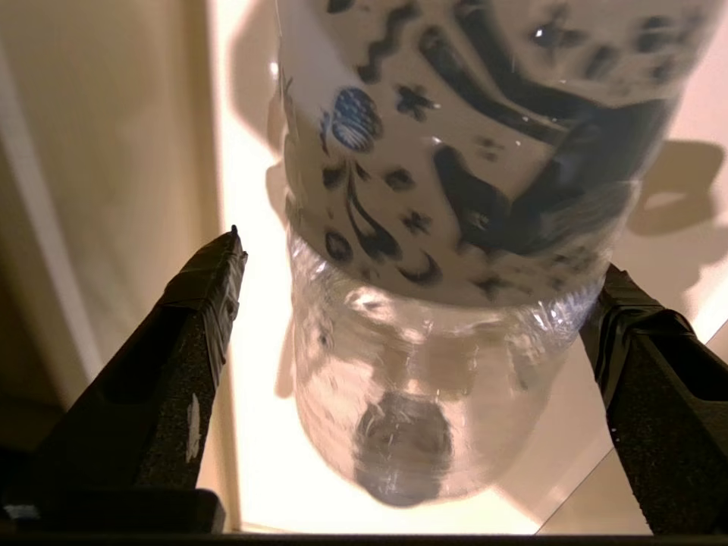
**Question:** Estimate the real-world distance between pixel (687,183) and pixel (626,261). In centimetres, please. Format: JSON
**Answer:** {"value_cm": 3.2}

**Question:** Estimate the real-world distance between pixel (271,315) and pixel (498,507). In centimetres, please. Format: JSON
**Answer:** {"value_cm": 17.0}

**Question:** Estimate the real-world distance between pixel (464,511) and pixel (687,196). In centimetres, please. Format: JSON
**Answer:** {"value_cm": 20.0}

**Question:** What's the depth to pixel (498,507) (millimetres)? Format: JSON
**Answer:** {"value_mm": 267}

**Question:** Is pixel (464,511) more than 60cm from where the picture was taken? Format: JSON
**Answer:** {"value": false}

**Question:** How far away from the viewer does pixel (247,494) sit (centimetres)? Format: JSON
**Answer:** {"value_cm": 28.4}

